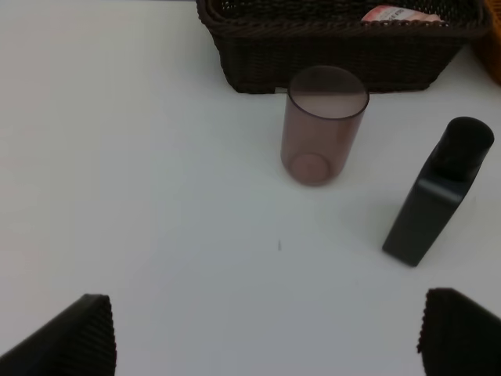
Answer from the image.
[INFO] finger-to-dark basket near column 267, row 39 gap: 14.6 inches
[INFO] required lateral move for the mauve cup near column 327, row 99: Right
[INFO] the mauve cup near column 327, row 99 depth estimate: 16.1 inches
